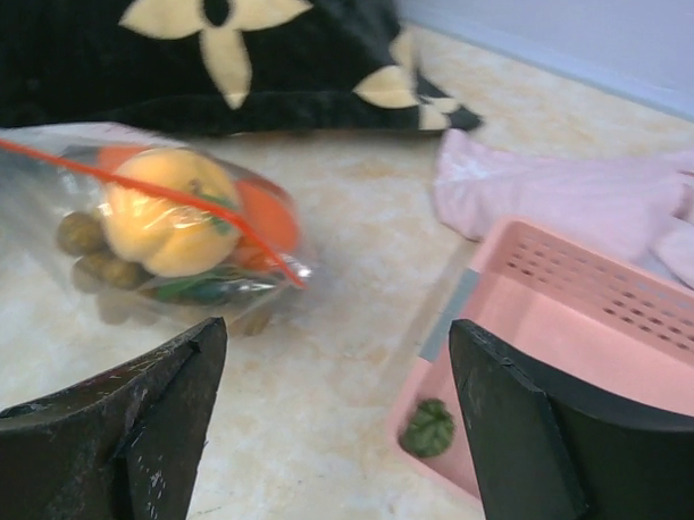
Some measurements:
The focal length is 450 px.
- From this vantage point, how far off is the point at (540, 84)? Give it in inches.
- Roughly 21.5 in.
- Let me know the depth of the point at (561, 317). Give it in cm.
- Around 39.8 cm.
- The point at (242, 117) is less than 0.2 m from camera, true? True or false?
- false
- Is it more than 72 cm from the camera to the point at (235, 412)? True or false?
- false
